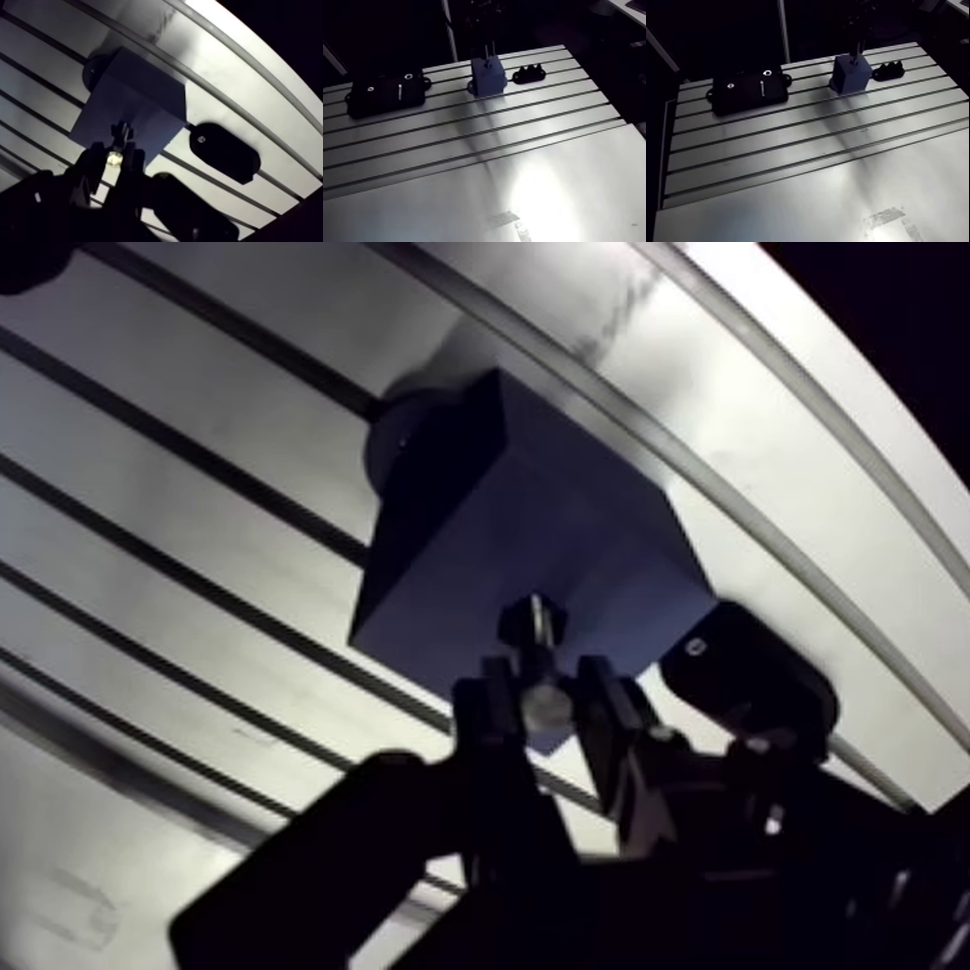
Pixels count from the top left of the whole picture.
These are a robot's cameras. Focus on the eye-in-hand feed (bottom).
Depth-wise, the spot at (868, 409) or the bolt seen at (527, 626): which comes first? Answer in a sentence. The nearer to the camera, of the spot at (868, 409) and the bolt seen at (527, 626), is the bolt seen at (527, 626).
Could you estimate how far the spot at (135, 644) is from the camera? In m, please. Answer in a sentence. The camera sees the spot at (135, 644) at a depth of 0.299m.
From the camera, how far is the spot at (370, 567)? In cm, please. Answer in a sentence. The range from the camera to the spot at (370, 567) is 22.2cm.
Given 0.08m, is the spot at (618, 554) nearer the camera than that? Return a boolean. False
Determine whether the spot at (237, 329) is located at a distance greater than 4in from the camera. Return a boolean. True
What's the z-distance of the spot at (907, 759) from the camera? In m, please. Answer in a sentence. From the viewpoint of this photo, the spot at (907, 759) is 0.339m away.
